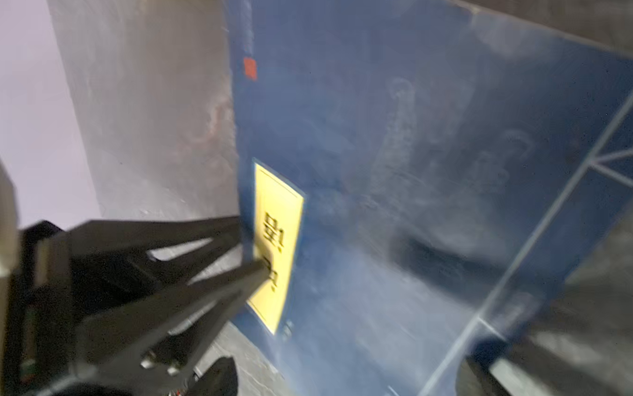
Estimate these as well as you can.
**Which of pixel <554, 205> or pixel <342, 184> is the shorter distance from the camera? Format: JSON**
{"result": "pixel <554, 205>"}

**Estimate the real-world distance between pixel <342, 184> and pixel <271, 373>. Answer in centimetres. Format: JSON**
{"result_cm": 17.3}

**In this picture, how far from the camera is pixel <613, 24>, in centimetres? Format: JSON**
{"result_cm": 6.0}

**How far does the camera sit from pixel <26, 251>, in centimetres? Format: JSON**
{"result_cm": 16.2}

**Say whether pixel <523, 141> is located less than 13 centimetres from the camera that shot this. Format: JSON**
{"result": true}

